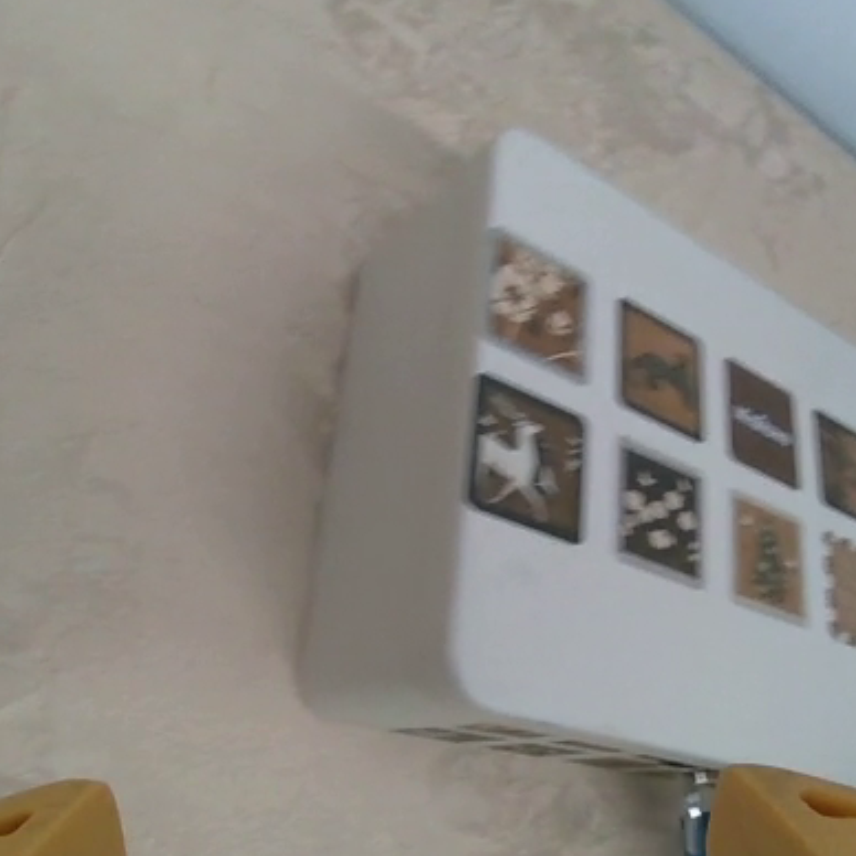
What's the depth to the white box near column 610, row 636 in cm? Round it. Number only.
23

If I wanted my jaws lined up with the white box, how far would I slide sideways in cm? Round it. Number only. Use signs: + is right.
5

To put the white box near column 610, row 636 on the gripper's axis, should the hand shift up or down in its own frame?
down

